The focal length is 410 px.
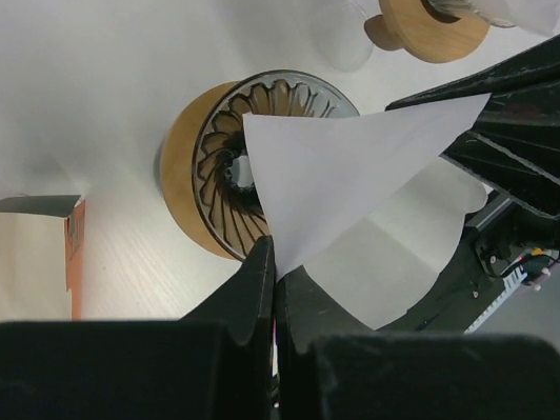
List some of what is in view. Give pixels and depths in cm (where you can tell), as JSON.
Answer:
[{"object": "dripper", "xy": [220, 172]}, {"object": "paper filter", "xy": [351, 166], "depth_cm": 14.1}]

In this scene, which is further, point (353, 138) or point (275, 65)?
point (275, 65)

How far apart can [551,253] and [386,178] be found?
626 millimetres

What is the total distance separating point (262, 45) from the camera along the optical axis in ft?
1.358

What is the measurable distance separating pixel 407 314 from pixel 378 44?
32.9 cm

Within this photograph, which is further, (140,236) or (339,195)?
(140,236)

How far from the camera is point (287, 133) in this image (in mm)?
162

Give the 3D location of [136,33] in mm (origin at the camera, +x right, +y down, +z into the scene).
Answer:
(-129, -159, 361)

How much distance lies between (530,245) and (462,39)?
14.61 inches

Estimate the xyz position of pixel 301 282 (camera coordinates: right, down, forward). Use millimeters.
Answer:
(5, 18, 102)

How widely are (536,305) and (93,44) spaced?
70.3 cm

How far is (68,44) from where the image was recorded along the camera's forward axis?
0.339 meters

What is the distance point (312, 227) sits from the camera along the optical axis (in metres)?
0.124

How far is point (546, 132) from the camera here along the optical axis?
14.7 centimetres

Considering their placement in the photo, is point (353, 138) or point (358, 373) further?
point (353, 138)

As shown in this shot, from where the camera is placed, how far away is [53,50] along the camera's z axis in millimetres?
334

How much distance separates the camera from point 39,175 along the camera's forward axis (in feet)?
1.115

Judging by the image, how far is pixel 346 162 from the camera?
0.143 m
